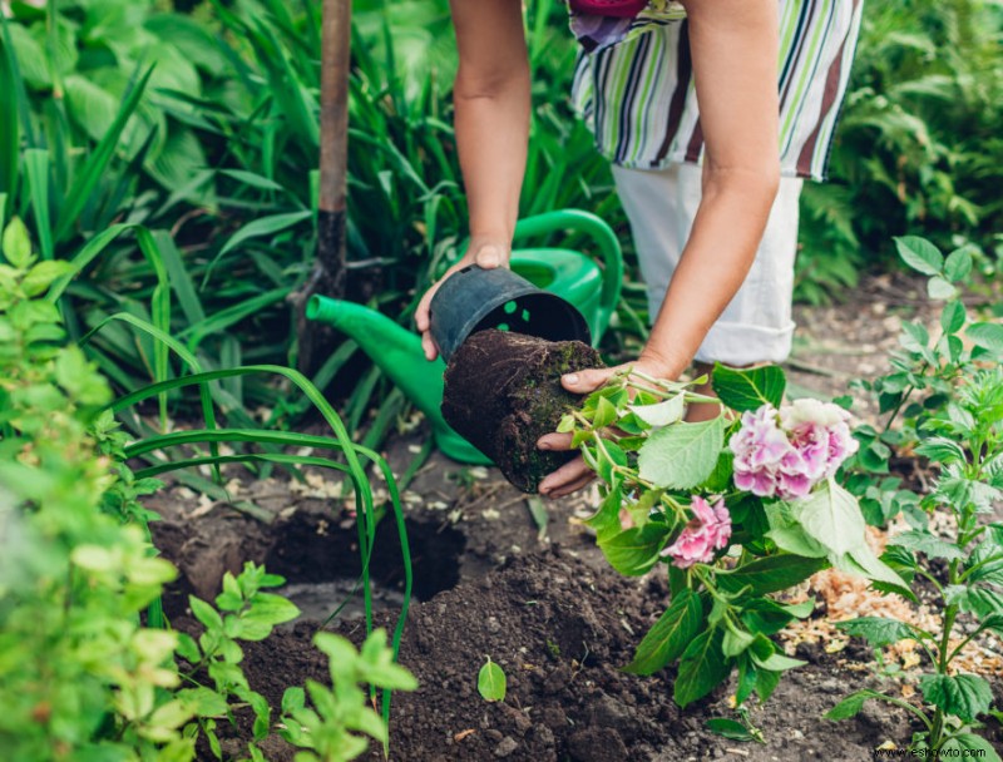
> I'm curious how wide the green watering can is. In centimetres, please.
roughly 34cm
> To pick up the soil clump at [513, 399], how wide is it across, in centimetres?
roughly 15cm
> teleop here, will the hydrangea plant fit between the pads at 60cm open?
yes
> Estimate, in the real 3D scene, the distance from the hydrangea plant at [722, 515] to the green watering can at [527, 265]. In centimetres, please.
roughly 69cm
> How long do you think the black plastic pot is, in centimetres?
roughly 16cm
